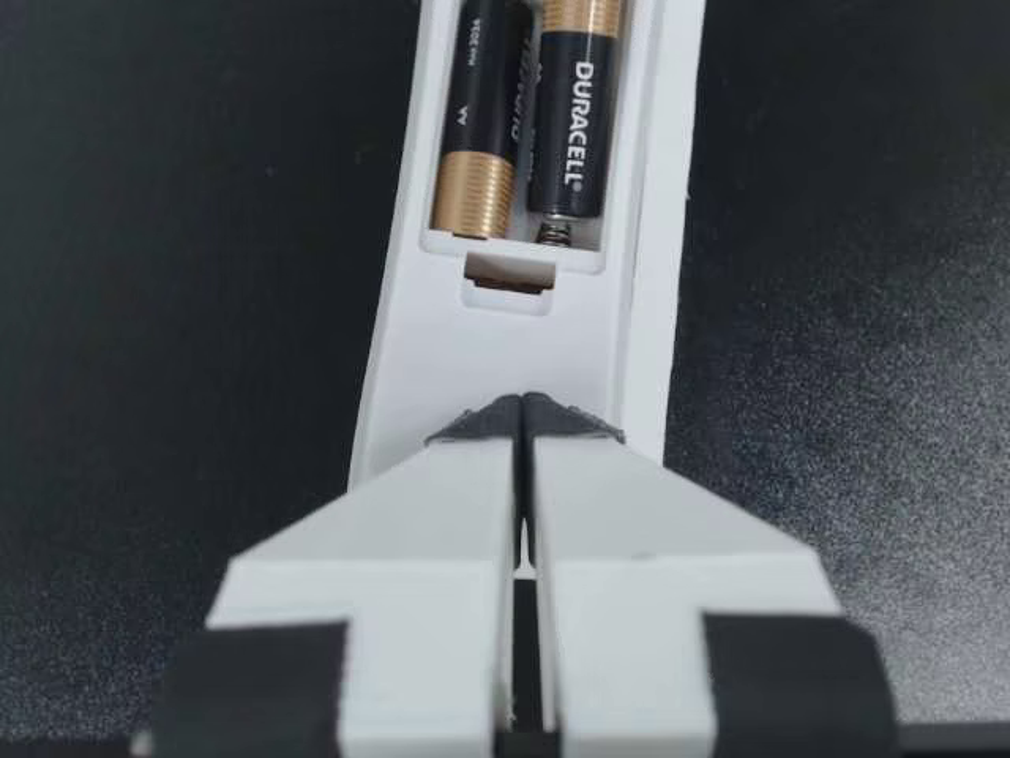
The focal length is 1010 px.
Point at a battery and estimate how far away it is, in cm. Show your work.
Position in the image: (493, 62)
Endpoints: (447, 112), (521, 122)
Size in pixels = √((521 - 447)² + (122 - 112)²) = 75 px
True size ≈ 1.4 cm
Depth = focal length · true size / size in pixels = 1010 · 1.4 / 75 = 18.9 cm
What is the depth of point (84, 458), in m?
0.20
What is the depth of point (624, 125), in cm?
18.8
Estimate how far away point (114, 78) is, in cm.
20.9
